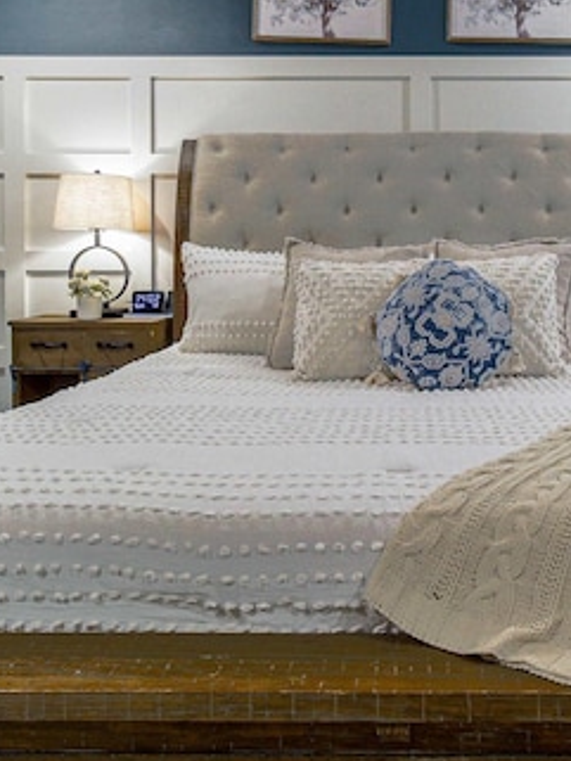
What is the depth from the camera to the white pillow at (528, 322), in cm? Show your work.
Opposite edges: (514, 255), (526, 377)
Real size across the view ≈ 34.9 cm
Size in the image = √((526 − 514)² + (377 − 255)²) = 123 px
Focal length ≈ 940 px
Depth = focal length × real size ÷ size in the image = 940 × 34.9 ÷ 123 = 266.7 cm
